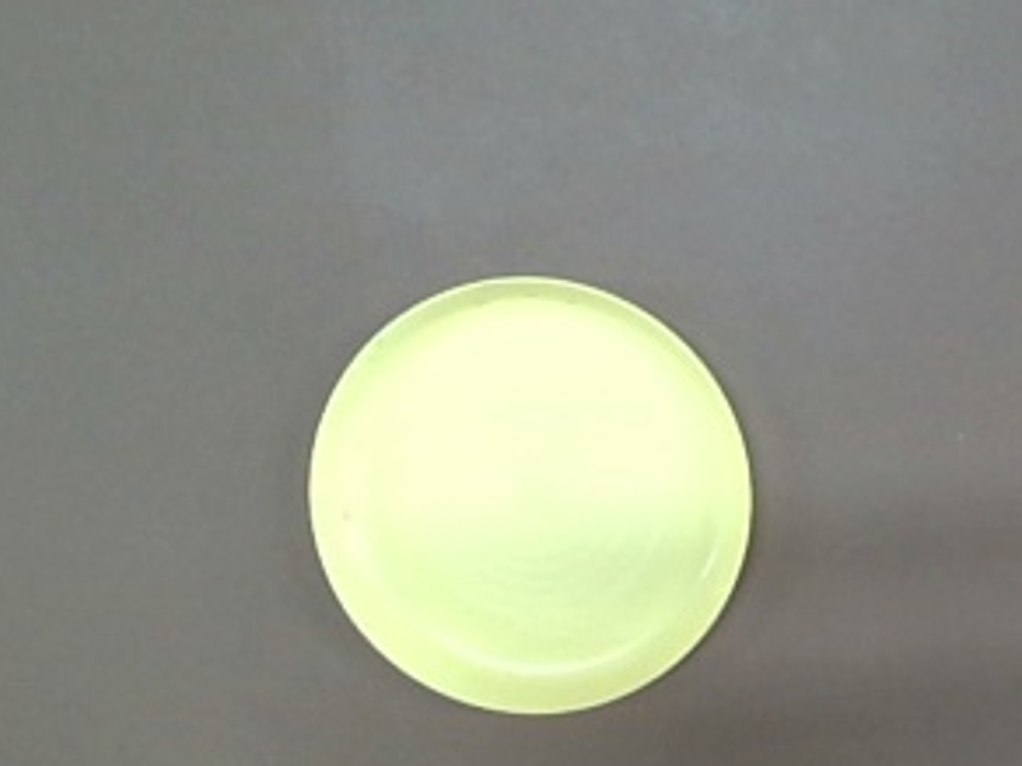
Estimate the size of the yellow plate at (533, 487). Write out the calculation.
True size ≈ 18.8 cm
Edges: (374, 339), (688, 653)
Size in the image = √((688 − 374)² + (653 − 339)²) = 444 px
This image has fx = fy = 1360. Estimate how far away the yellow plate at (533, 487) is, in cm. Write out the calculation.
Distance = focal length × true size / size in the image = 1360 × 18.8 / 444 = 57.6 cm
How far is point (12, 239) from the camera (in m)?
0.577
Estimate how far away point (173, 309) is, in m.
0.579
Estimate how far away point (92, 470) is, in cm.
58.9
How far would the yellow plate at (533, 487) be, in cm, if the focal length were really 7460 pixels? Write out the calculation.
Distance = focal length × true size / size in the image = 7460 × 18.8 / 444 = 315.9 cm
